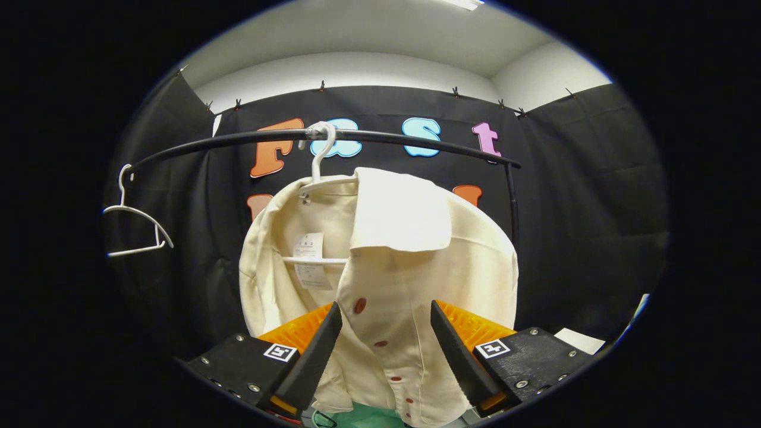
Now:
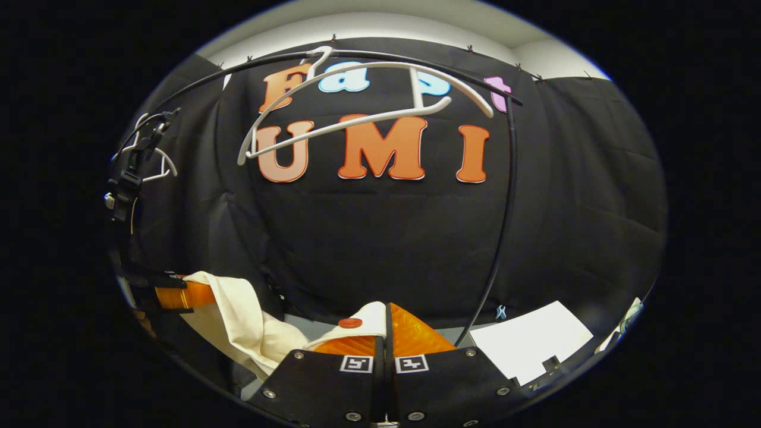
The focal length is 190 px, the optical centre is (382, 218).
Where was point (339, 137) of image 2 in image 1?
hidden
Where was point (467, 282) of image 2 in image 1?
hidden
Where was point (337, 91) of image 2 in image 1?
[330, 156]
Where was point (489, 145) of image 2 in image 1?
[482, 202]
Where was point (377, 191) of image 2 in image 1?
hidden
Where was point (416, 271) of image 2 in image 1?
hidden
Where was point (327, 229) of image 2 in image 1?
hidden
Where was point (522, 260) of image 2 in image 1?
[525, 301]
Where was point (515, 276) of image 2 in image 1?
[520, 317]
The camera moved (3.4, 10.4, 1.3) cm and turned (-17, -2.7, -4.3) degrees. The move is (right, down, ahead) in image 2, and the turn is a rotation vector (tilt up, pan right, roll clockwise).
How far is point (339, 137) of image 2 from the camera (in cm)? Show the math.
In image 1: hidden, so can't triangulate
Depth ~ 73.5 cm
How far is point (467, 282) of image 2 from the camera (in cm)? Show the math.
In image 1: hidden, so can't triangulate
Depth ~ 97.0 cm
